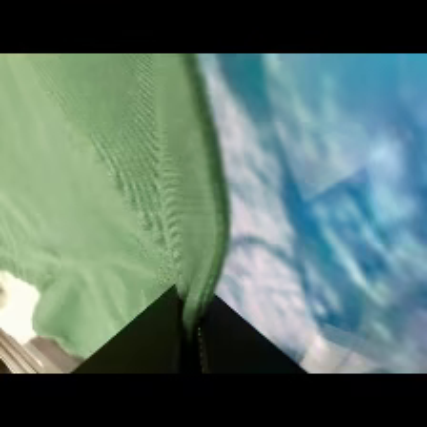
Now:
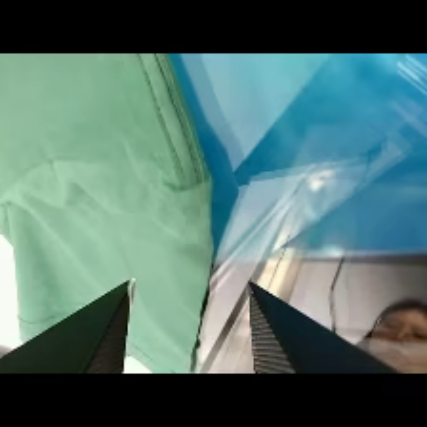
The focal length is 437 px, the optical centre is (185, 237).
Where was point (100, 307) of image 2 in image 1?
on the gripper
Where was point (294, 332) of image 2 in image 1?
on the gripper
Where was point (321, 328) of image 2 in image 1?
on the gripper
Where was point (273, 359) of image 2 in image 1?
on the gripper
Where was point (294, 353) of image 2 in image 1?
on the gripper
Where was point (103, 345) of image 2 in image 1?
on the gripper
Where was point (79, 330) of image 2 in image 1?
on the gripper
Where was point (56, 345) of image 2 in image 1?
on the gripper
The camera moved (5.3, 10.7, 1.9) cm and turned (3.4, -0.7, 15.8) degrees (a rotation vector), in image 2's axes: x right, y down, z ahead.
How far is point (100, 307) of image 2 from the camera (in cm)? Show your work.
Same point in image 1: it moves with the camera, so can't triangulate
Depth by eye ≈ 14.0 cm
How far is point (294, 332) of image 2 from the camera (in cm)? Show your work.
Same point in image 1: it moves with the camera, so can't triangulate
Depth by eye ≈ 12.4 cm
